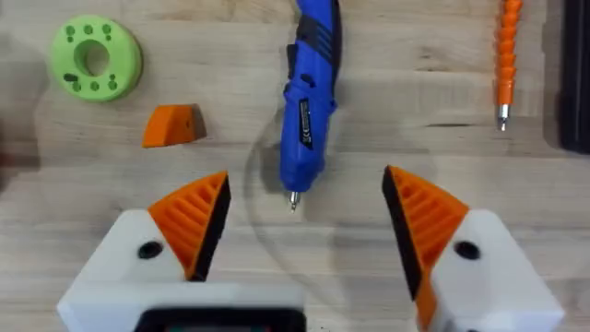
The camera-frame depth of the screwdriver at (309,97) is 0.33 m.
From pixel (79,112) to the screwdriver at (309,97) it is 0.26 m.
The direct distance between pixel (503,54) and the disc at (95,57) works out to 0.44 m.
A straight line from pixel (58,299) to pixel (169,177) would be 0.20 m long.
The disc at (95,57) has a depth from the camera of 0.37 m.
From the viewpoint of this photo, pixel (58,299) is 0.40 m away.
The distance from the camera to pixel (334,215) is 0.39 m.
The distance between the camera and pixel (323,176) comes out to 0.38 m.
